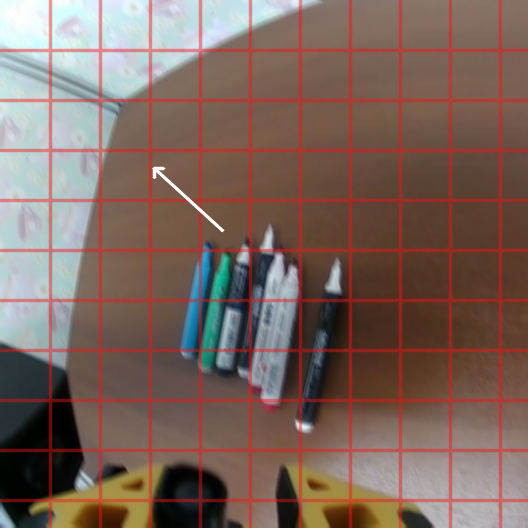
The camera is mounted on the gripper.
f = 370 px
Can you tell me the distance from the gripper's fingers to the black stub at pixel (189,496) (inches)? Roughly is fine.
Around 1 in, I'd say.
